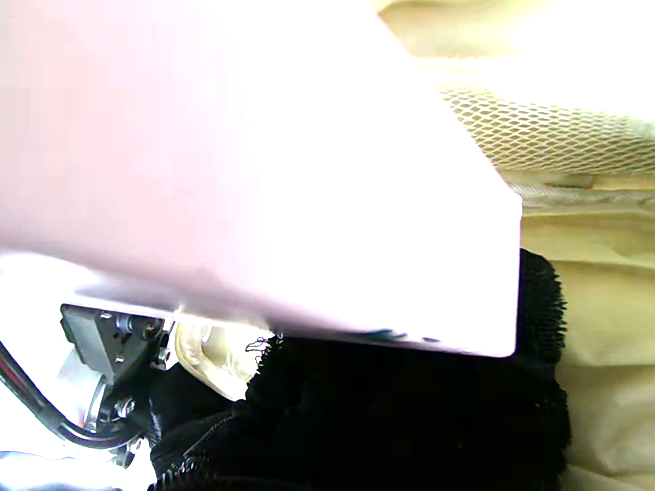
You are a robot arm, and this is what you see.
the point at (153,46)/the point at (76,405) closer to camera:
The point at (153,46).
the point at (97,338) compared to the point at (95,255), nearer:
The point at (95,255).
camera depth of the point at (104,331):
15.2 cm.
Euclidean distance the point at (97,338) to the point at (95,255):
13.4 cm.
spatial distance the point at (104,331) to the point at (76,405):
4.7 cm.
